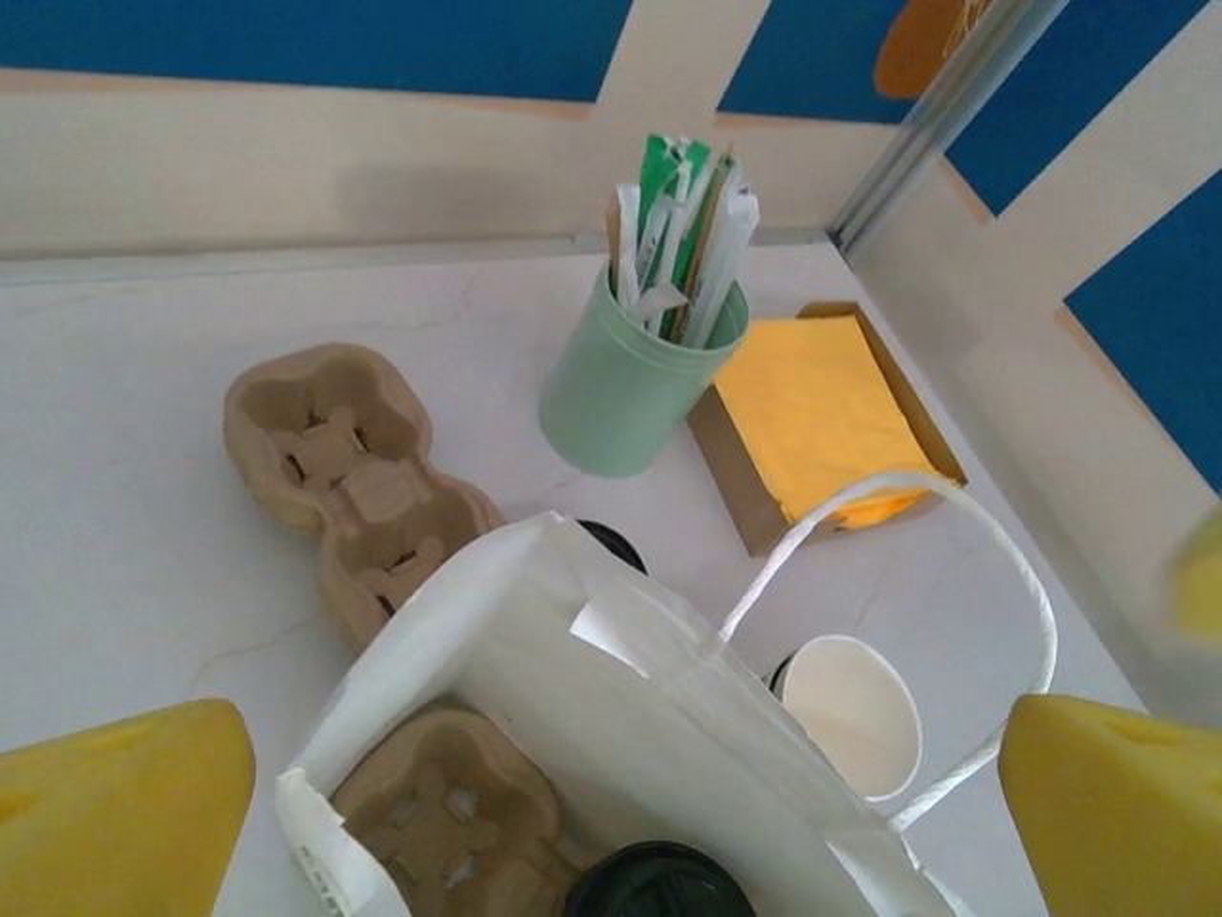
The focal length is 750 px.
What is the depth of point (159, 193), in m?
0.533
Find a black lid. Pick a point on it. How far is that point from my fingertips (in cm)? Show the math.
Where the fingertips would meet: at (624, 737), depth: about 9.4 cm
Black lid: at (655, 877), depth: about 30.9 cm
Forward = object depth - fingertip depth = 30.9 - 9.4 = 21.5 cm
Right of the fingertips: about 1.7 cm
Down from the fingertips: about 13.9 cm
Total distance = sqrt(forward^2 + right^2 + down^2) = sqrt(21.5^2 + 1.7^2 + 13.9^2) = 25.7 cm
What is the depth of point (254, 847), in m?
0.385
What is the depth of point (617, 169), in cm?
69.9
